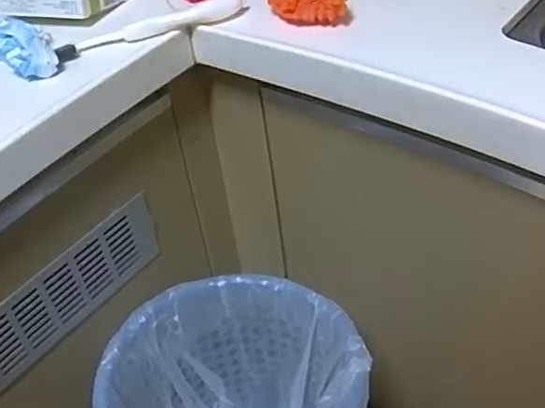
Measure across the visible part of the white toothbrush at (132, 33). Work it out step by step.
Physical span ≈ 16.7 cm
Opposite edges: (57, 55), (243, 2)
Span in pixels = √((243 − 57)² + (55 − 2)²) = 193 px
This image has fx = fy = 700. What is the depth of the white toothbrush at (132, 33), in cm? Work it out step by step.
Distance = focal length × physical span ÷ span in pixels = 700 × 16.7 ÷ 193 = 60.6 cm
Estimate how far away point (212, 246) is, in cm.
76.4
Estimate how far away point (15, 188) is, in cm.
51.7
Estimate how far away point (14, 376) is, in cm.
62.1
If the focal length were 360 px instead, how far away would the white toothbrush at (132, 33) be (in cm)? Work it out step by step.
Distance = focal length × physical span ÷ span in pixels = 360 × 16.7 ÷ 193 = 31.2 cm
